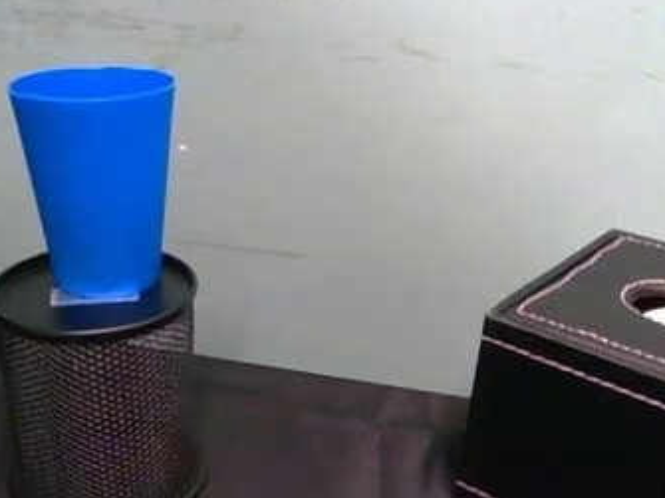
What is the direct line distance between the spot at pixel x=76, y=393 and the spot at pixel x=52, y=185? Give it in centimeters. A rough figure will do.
approximately 8 cm
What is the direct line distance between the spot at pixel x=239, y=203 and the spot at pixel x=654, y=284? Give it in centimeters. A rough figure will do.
approximately 41 cm
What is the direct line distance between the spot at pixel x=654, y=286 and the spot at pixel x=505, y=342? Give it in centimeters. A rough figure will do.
approximately 8 cm
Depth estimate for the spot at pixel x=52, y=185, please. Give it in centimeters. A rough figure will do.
approximately 28 cm
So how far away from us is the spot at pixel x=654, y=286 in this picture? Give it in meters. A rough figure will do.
approximately 0.35 m
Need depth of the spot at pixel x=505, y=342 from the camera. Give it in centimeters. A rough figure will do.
approximately 30 cm
